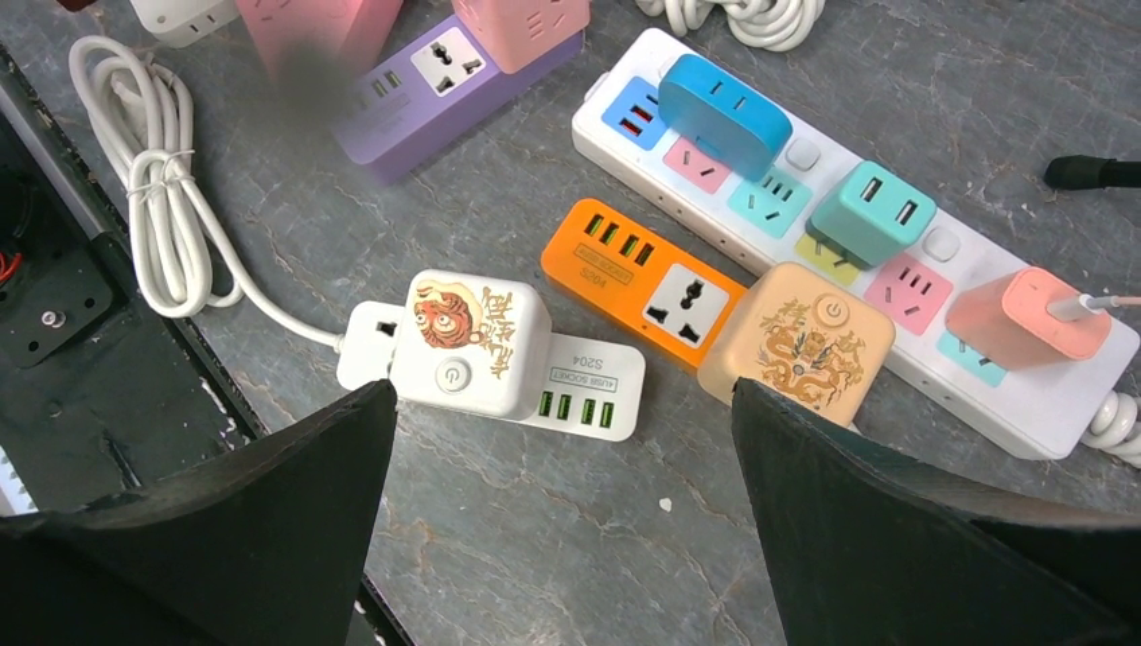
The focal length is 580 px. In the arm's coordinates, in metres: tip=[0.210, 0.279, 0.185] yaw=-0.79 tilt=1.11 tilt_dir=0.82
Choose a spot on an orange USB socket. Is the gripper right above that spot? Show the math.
Orange USB socket: at (664, 295)
Spot straight below the gripper: (584, 422)
Error right in the image ≈ 0.041 m
Error up in the image ≈ 0.065 m
Image right, in the arm's axes = (cos(yaw), sin(yaw)) = (cos(-0.79), sin(-0.79)) = (0.704, -0.710)
Image up, in the arm's axes = (-sin(yaw), cos(yaw)) = (0.710, 0.704)
Move = error right · image right + error up · image up = 0.041 · (0.704, -0.710) + 0.065 · (0.710, 0.704) = (0.075, 0.017) m
Target = tip + move = (0.210, 0.279) + (0.075, 0.017) = (0.285, 0.296) m
Distance to move = √(0.075² + 0.017²) = 0.077 m
Lined up (within 0.02 m)? 0.077 ≥ 0.02, so no
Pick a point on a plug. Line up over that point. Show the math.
Plug: at (719, 113)
Spot straight below the gripper: (584, 422)
Error right in the image ≈ 0.063 m
Error up in the image ≈ 0.133 m
Image right, in the arm's axes = (cos(yaw), sin(yaw)) = (cos(-0.79), sin(-0.79)) = (0.704, -0.710)
Image up, in the arm's axes = (-sin(yaw), cos(yaw)) = (0.710, 0.704)
Move = error right · image right + error up · image up = 0.063 · (0.704, -0.710) + 0.133 · (0.710, 0.704) = (0.139, 0.049) m
Target = tip + move = (0.210, 0.279) + (0.139, 0.049) = (0.349, 0.328) m
Distance to move = √(0.139² + 0.049²) = 0.147 m
Lined up before moving (within 0.02 m)? 0.147 ≥ 0.02, so no
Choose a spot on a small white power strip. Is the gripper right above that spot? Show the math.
Small white power strip: at (1032, 409)
Spot straight below the gripper: (584, 422)
Error right in the image ≈ 0.216 m
Error up in the image ≈ 0.005 m
Image right, in the arm's axes = (cos(yaw), sin(yaw)) = (cos(-0.79), sin(-0.79)) = (0.704, -0.710)
Image up, in the arm's axes = (-sin(yaw), cos(yaw)) = (0.710, 0.704)
Move = error right · image right + error up · image up = 0.216 · (0.704, -0.710) + 0.005 · (0.710, 0.704) = (0.156, -0.150) m
Target = tip + move = (0.210, 0.279) + (0.156, -0.150) = (0.366, 0.129) m
Distance to move = √(0.156² + (-0.150)²) = 0.216 m
Lined up (within 0.02 m)? 0.216 ≥ 0.02, so no
